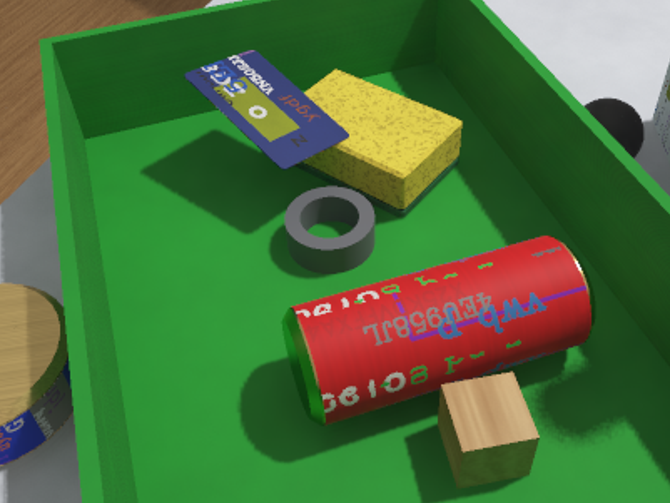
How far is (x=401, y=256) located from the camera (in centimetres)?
41.9

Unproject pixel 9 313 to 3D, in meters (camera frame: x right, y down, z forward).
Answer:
(-0.151, 0.028, 0.362)

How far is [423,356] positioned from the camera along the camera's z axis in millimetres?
324

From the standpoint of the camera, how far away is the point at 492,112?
0.48 metres

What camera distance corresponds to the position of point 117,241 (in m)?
0.44

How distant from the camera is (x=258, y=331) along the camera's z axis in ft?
1.27

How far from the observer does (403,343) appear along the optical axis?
32.2 cm

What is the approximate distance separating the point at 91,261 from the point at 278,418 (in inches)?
4.67

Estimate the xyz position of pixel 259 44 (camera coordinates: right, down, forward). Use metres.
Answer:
(-0.048, -0.134, 0.492)

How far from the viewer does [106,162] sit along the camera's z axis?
19.05 inches

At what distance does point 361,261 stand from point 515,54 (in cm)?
14.5

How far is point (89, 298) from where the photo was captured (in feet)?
1.11

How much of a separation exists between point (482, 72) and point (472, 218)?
0.10 meters

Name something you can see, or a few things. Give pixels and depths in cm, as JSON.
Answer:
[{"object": "card", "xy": [268, 107], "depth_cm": 43.4}, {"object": "can", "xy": [436, 328], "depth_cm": 32.5}, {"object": "block", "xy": [487, 430], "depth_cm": 31.1}]
